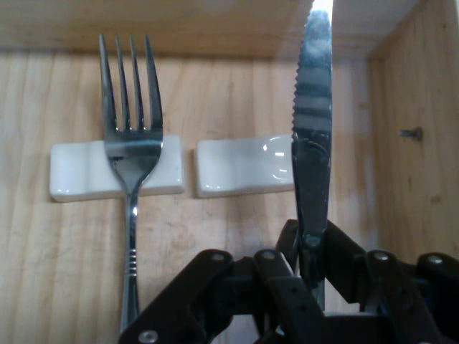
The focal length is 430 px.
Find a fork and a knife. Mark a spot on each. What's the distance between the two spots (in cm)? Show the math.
Fork: pixel (133, 150), depth: about 24.5 cm
Knife: pixel (311, 143), depth: about 16.8 cm
Difference across the image: about 8.6 cm
Depth difference = 24.5 - 16.8 = 7.7 cm
Straight-line distance = sqrt(difference across the image^2 + depth difference^2) = sqrt(8.6^2 + 7.7^2) = 11.5 cm
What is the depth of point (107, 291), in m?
0.245
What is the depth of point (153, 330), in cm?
10.2
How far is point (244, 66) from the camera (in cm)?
28.7
